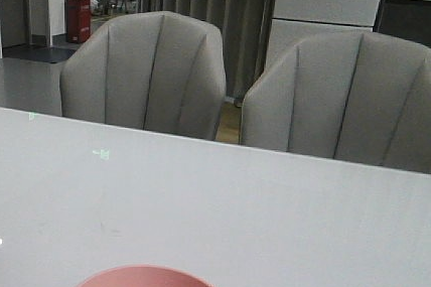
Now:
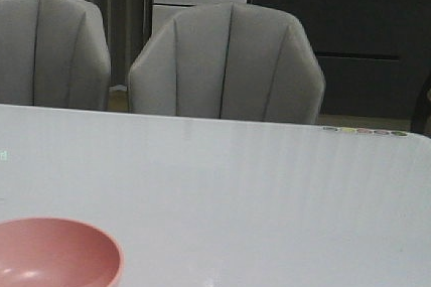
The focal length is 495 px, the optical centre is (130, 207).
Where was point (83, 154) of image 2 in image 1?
[193, 189]
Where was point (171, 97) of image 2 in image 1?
[285, 127]
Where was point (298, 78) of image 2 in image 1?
[430, 117]
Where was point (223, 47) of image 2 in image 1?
[347, 78]
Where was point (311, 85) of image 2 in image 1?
out of view
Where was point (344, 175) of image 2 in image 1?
out of view
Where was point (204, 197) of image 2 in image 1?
[316, 252]
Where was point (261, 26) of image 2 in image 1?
[392, 59]
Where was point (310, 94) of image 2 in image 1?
out of view
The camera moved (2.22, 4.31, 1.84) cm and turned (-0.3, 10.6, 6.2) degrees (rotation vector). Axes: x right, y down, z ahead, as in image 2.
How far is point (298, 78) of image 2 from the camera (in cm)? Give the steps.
Same point in image 1: (430, 117)
Lens distortion: small
With the camera's turn undone = (430, 117) rotated by (0.3, -10.6, -6.2) degrees = (306, 98)
Shift in y = 98 - 78 = 20 px
Pixels from centre = 98 - 207 = -109 px
Depth = (focal length · move down - pixels from centre · move ahead) / shift = (495 · 4.31 - (-109) · 1.84) / 20 = (2133.45 - (-200.56)) / 20 = 2334.01 / 20 = 116.7 cm
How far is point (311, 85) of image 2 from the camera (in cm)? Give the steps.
Same point in image 1: out of view, so can't triangulate
Depth ≈ 116.2 cm
